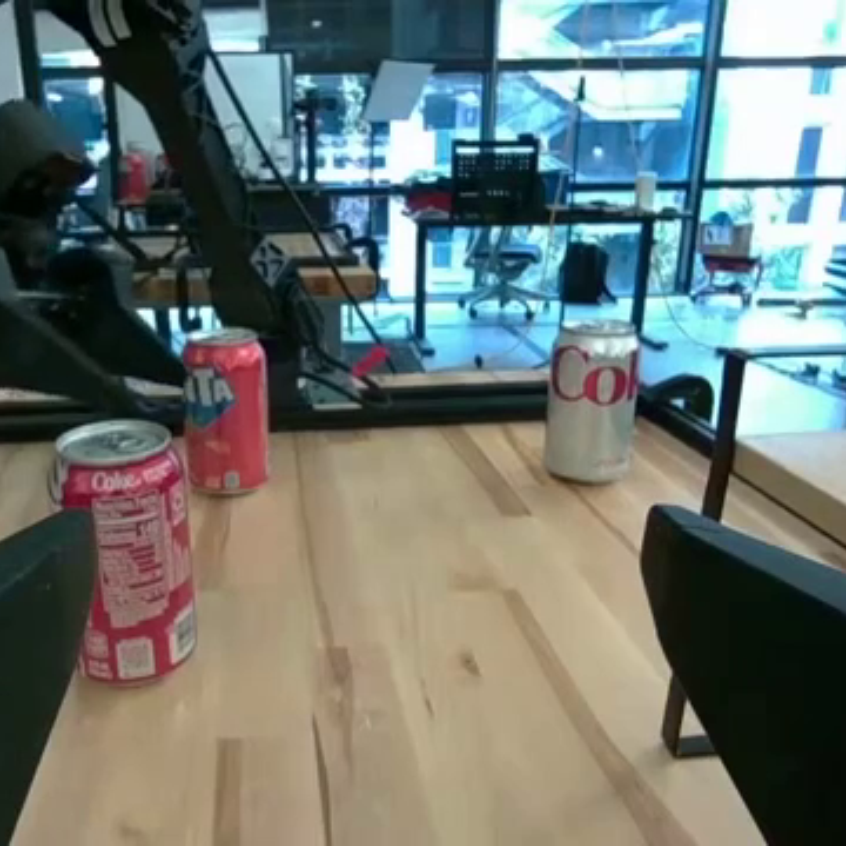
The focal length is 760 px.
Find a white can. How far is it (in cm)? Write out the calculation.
Position in the image: (593, 363)
Edges: (587, 480), (598, 320)
Size in pixels = sqrt((598 - 587)^2 + (480 - 320)^2) = 160 px
True size: about 12.9 cm
Distance from the camera = focal length * true size / size in pixels = 760 * 12.9 / 160 = 61.3 cm
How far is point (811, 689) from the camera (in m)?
0.081
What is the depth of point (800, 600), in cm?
8.2
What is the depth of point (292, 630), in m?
0.442
